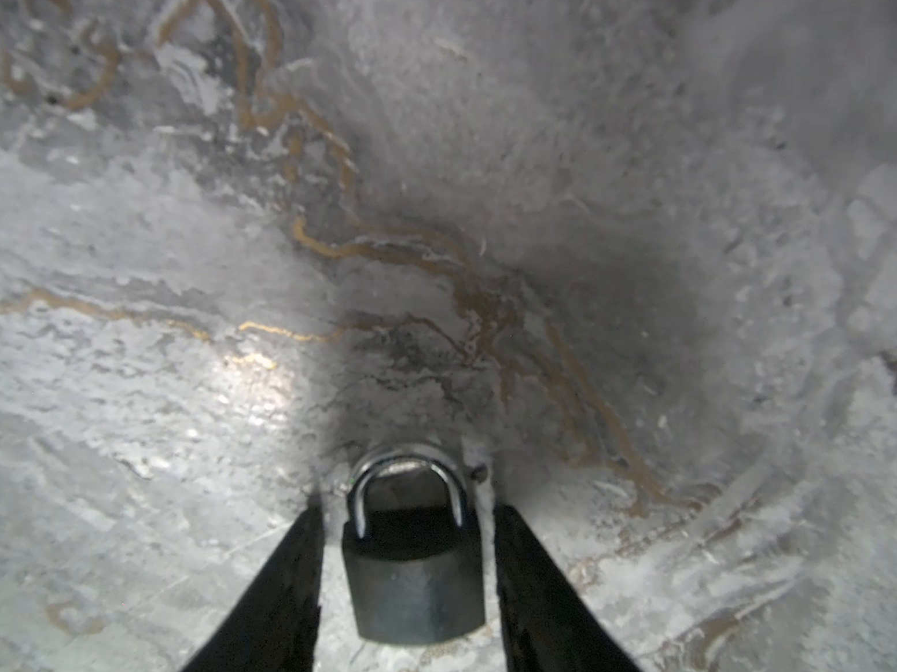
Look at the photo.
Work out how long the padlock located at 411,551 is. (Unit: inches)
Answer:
1.8
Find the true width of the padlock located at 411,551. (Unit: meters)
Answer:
0.032
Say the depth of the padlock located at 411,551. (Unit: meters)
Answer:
0.088
